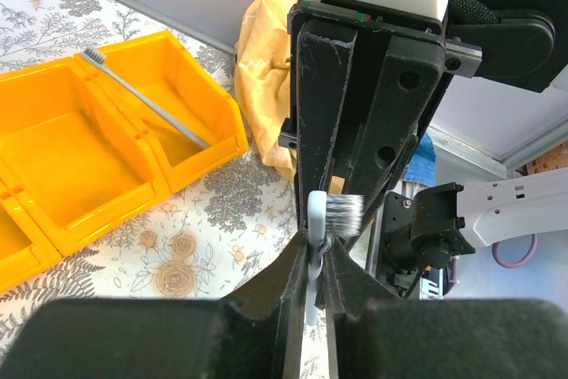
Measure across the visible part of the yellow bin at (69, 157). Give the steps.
Physical span ≈ 18.1 cm
Edge pixels: (3, 75), (123, 221)
Apparent span = sqrt((123 - 3)^2 + (221 - 75)^2) = 189 px
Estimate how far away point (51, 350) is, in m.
0.03
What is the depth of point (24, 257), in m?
0.30
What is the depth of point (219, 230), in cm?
42.9
